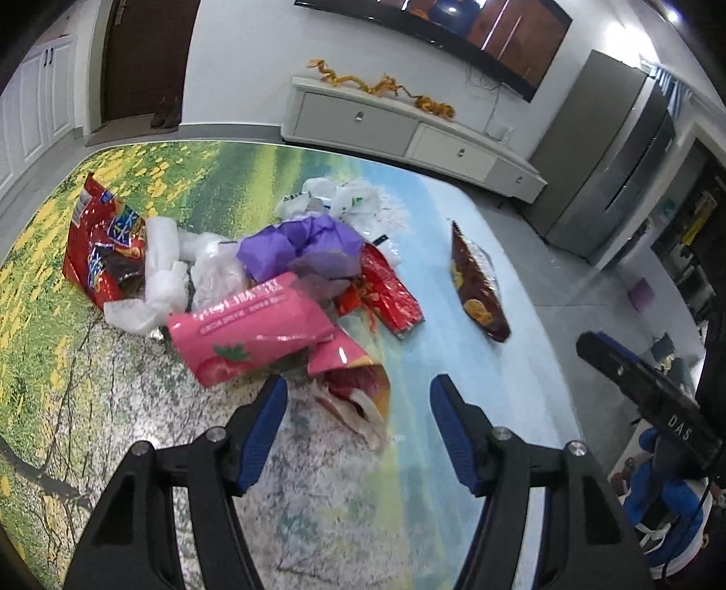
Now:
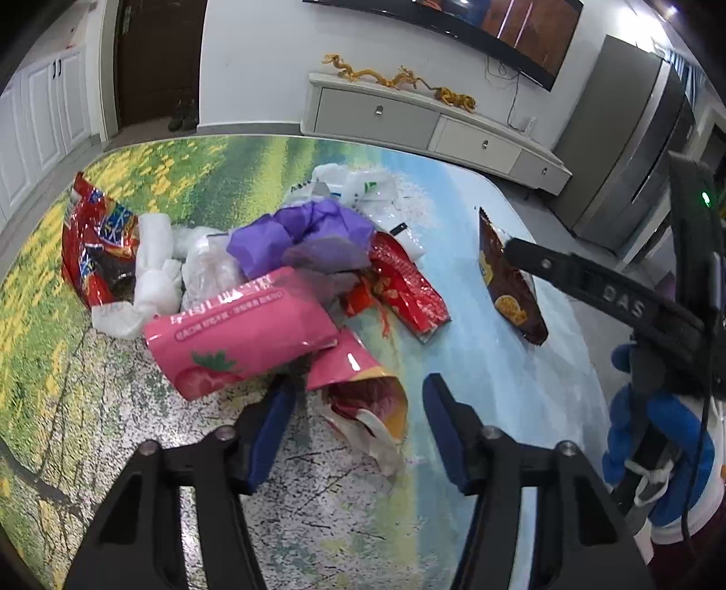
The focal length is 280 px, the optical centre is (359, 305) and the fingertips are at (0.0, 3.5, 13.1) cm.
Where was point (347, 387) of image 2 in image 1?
[339, 375]
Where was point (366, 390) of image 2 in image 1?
[354, 378]
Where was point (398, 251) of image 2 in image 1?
[379, 259]
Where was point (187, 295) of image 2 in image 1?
[198, 294]
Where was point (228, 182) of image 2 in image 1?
[222, 188]
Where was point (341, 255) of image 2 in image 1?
[339, 265]
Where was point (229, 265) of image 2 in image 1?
[236, 268]
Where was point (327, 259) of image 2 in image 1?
[328, 268]
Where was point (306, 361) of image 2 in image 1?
[302, 354]
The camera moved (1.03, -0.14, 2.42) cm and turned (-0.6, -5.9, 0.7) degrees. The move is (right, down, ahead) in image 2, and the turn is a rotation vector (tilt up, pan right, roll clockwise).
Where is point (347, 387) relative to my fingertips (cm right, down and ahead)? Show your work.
Match in image 1: (339, 375)
Lens distortion: small
With the camera's turn undone = (339, 375) rotated by (0.6, 5.9, -0.7) degrees = (369, 372)
Disparity in x = 369 − 347 = 22 px
Pixels from centre = 369 − 359 = 10 px
Depth = (focal length × move right − pixels from centre × move ahead) / disparity = (280 × 1.03 − 10 × 2.42) / 22 = (288.4 − 24.2) / 22 = 264.2 / 22 = 12.0 cm
Right of the camera = (x − centre x) × depth / focal length = (347 − 359) × 12.0 / 280 = -0.5 cm
Down from the camera = (y − centre y) × depth / focal length = (387 − 305) × 12.0 / 280 = 3.5 cm
From the fingertips = (right, down, depth) − fingertips = (-0.5, 3.5, 12.0) − (0.0, 3.5, 13.1) = (-0.5, 0.0, -1.1) cm
Between the fingers? yes
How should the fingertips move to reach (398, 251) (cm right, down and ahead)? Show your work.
Match in image 1: (379, 259)
Lens distortion: small
With the camera's turn undone = (379, 259) rotated by (0.6, 5.9, -0.7) degrees = (408, 255)
Disparity in x = 408 − 398 = 10 px
Pixels from centre = 408 − 359 = 49 px
Depth = (focal length × move right − pixels from centre × move ahead) / disparity = (280 × 1.03 − 49 × 2.42) / 10 = (288.4 − 118.58) / 10 = 169.82 / 10 = 17.0 cm
Right of the camera = (x − centre x) × depth / focal length = (398 − 359) × 17.0 / 280 = 2.4 cm
Down from the camera = (y − centre y) × depth / focal length = (251 − 305) × 17.0 / 280 = -3.3 cm
From the fingertips = (right, down, depth) − fingertips = (2.4, -3.3, 17.0) − (0.0, 3.5, 13.1) = (2.4, -6.8, 3.9) cm
Between the fingers? no
